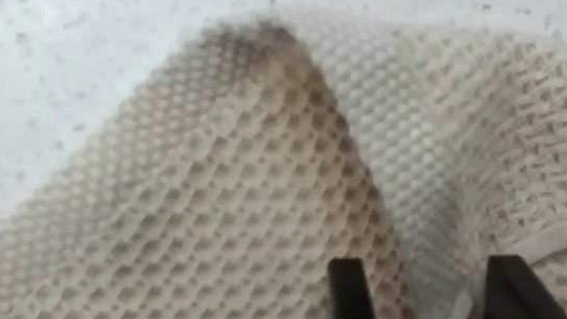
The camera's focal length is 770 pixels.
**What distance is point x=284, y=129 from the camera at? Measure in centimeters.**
Approximately 17.1 centimeters.

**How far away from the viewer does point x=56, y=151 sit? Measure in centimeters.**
It's 17.3 centimeters away.

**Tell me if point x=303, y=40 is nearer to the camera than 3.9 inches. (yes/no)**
No.

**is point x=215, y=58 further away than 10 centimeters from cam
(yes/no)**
Yes.

